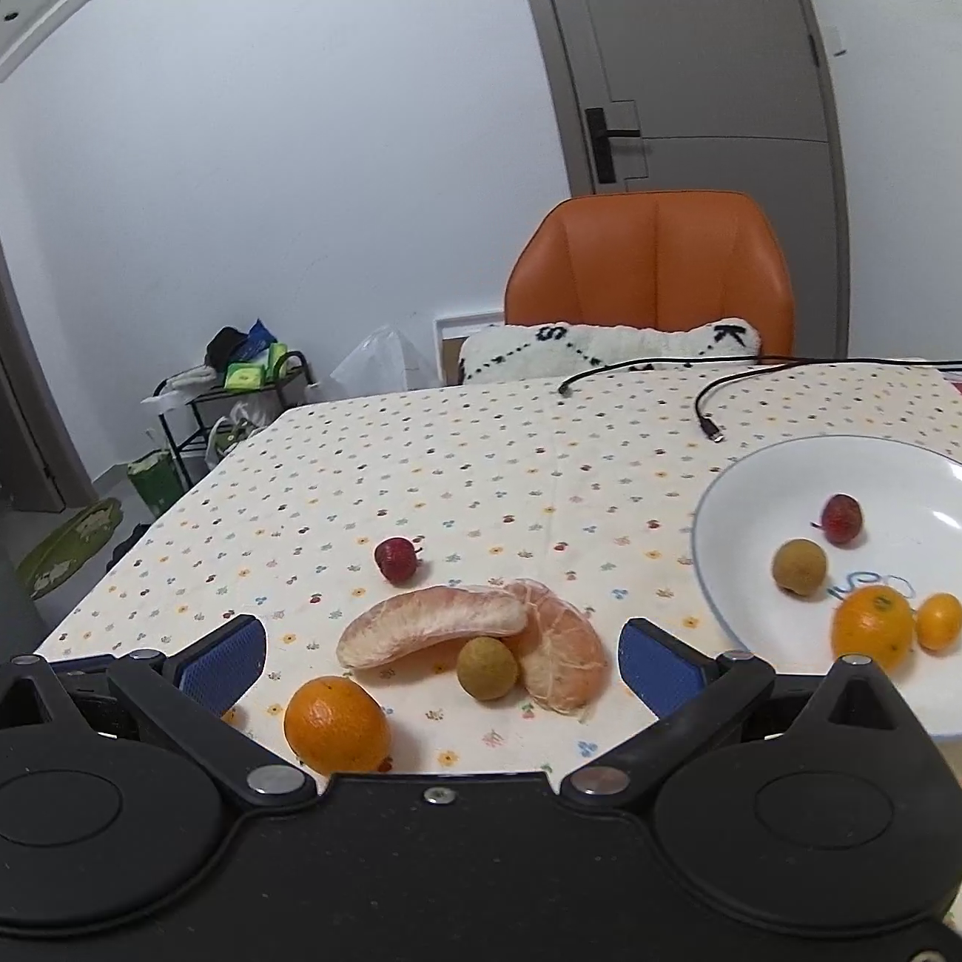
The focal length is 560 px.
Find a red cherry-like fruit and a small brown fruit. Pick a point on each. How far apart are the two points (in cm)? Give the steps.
Red cherry-like fruit: pixel (396, 559), depth ≈ 29.3 cm
Small brown fruit: pixel (799, 562), depth ≈ 20.6 cm
Offset across the image ≈ 18.2 cm
Depth offset = 29.3 - 20.6 = 8.7 cm
Straight-line distance = √(offset across the image² + depth offset²) = √(18.2² + 8.7²) = 20.2 cm
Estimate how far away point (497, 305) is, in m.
1.660
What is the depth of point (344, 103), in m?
1.402
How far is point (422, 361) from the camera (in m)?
1.688
